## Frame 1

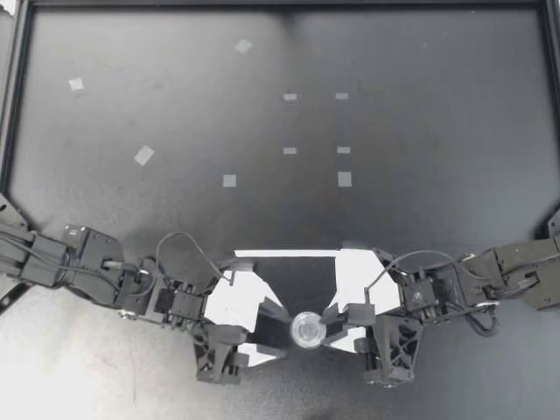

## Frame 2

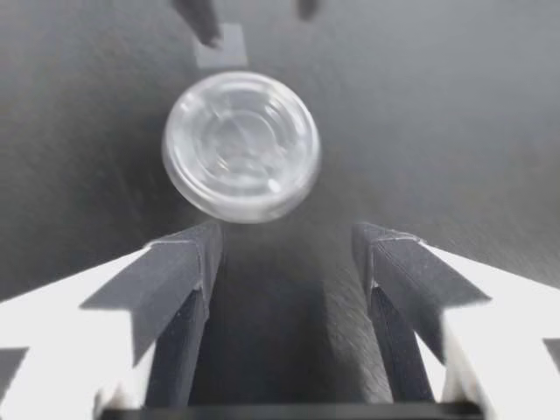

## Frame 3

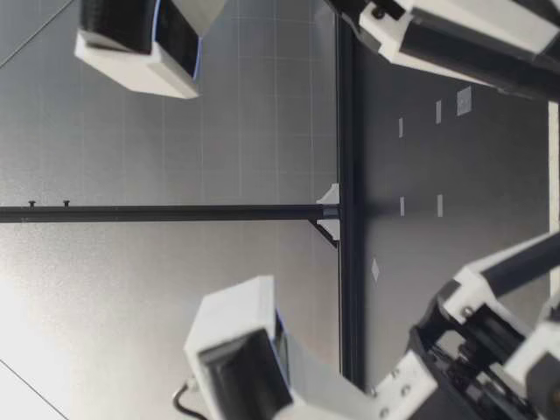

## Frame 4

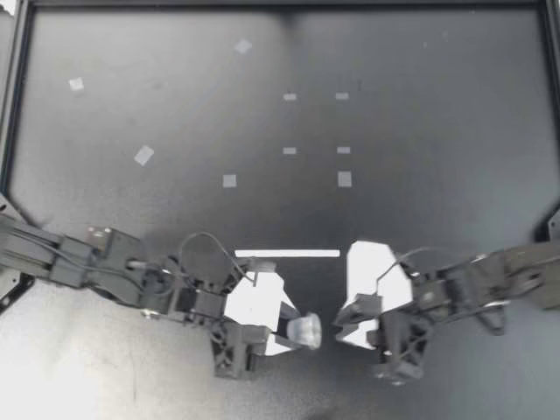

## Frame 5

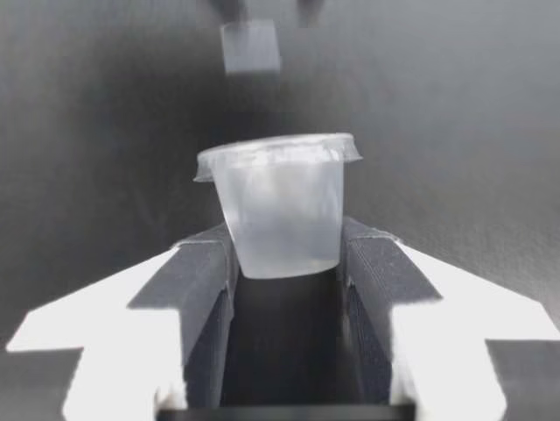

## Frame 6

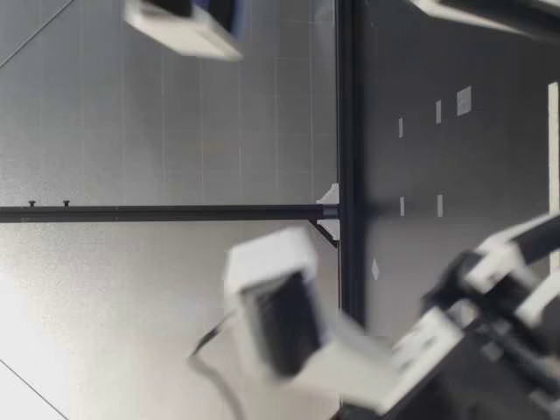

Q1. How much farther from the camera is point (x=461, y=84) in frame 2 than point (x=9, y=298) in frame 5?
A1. 2.1 inches

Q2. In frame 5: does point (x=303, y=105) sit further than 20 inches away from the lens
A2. no

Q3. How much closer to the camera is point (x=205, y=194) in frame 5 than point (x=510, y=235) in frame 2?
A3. 1.0 inches

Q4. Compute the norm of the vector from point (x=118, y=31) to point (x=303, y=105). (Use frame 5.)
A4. 2.5 inches

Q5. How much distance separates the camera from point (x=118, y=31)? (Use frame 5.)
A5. 6.9 inches

